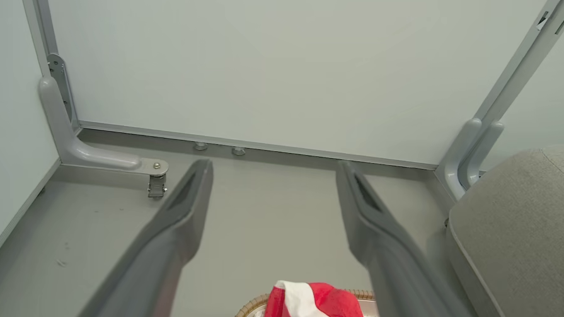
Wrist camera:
I'd like to know the distance between the point at (371, 42) and the seat seen at (561, 251). Answer in cm. Round it. Don't use digits.
Forty-nine centimetres
Judge whether the seat seen at (561, 251) lies more than 30 centimetres away from the camera.
Yes
What is the distance between the camera and the point at (532, 137)? Answer in cm. Round it. Don't use digits.
Eighty-four centimetres
Give the depth of the point at (84, 39) relative to the camera. Answer in cm. Round it. Don't use digits.
Sixty centimetres
